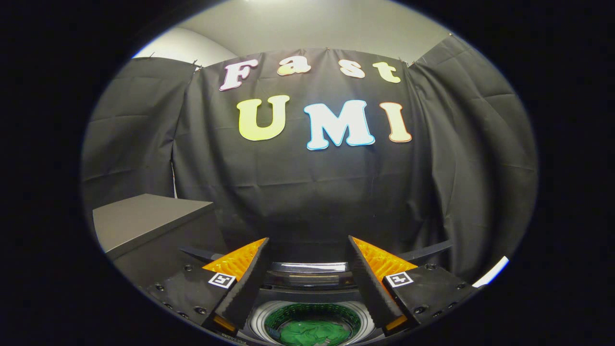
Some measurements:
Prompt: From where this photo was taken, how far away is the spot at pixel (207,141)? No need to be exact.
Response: 78 centimetres

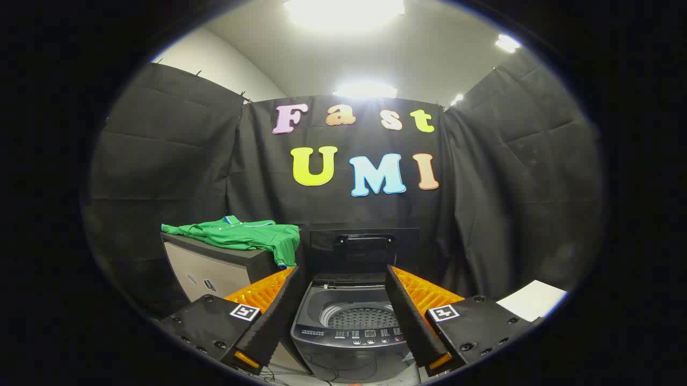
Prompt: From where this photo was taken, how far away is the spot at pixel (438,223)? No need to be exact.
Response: 109 centimetres

